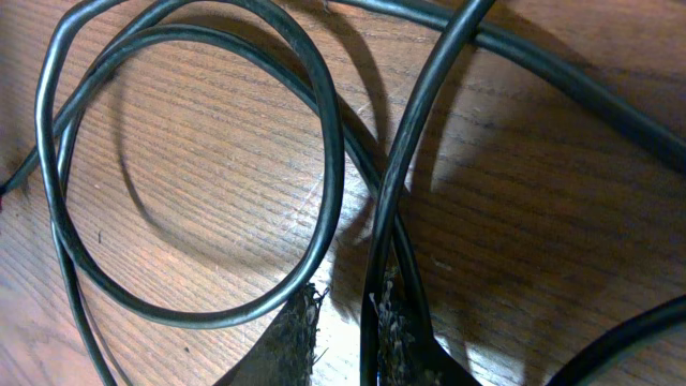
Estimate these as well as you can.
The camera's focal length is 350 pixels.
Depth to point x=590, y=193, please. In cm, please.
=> 7.1
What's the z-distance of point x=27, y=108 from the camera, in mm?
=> 166
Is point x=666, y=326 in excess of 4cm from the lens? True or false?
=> true
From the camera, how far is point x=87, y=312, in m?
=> 0.179
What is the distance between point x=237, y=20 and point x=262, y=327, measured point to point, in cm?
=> 9.9
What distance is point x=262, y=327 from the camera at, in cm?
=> 12.1
